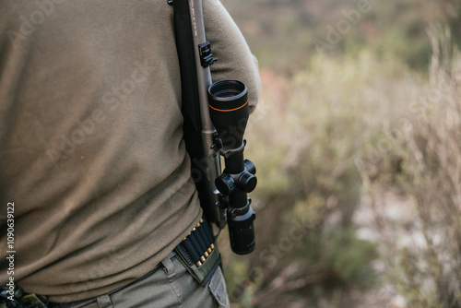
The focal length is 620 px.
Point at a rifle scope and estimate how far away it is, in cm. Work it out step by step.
Location: (234, 162)
Edge pixels: (227, 79), (243, 253)
Apparent size = sqrt((243 - 227)^2 + (253 - 79)^2) = 175 px
True size: about 26.9 cm
Distance from the camera = focal length * true size / apparent size = 620 * 26.9 / 175 = 95.3 cm
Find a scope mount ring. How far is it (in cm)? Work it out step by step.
Location: (232, 150)
Edge pixels: (220, 154), (245, 145)
Apparent size = sqrt((245 - 220)^2 + (154 - 145)^2) = 27 px
True size: about 4.1 cm
Distance from the camera = focal length * true size / apparent size = 620 * 4.1 / 27 = 94.1 cm
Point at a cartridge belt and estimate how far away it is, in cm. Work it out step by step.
Location: (199, 253)
Edge pixels: (200, 219), (202, 285)
Apparent size = sqrt((202 - 200)^2 + (285 - 219)^2) = 66 px
True size: about 10.1 cm
Distance from the camera = focal length * true size / apparent size = 620 * 10.1 / 66 = 94.9 cm
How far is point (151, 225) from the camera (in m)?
0.884
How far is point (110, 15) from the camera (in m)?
0.823
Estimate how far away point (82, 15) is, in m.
0.807
